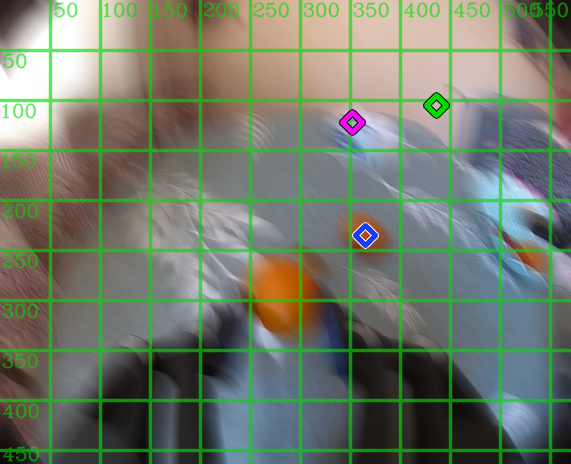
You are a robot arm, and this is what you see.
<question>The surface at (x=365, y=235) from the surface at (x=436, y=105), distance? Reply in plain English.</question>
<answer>The Euclidean distance from the surface at (x=365, y=235) to the surface at (x=436, y=105) measures 1.405 m.</answer>
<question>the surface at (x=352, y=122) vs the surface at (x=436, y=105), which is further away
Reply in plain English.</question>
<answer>Of the two, the surface at (x=352, y=122) and the surface at (x=436, y=105), the farther is the surface at (x=436, y=105).</answer>
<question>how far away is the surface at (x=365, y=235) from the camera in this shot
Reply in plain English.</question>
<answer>From the viewpoint of this photo, the surface at (x=365, y=235) is 0.206 m away.</answer>
